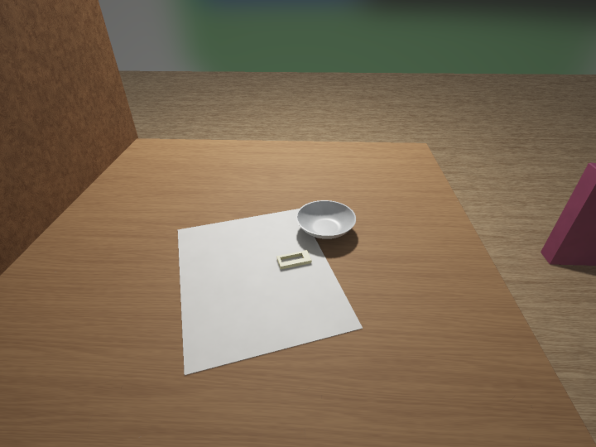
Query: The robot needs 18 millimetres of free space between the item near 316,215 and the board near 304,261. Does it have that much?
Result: Yes.
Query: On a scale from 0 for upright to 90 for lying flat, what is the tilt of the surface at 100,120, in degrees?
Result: 0
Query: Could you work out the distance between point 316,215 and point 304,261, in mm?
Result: 165
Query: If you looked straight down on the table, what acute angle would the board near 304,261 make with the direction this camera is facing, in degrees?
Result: 74
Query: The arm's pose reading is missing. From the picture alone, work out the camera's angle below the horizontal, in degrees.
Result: 37
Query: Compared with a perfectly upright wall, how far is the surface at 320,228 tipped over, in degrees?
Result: 90
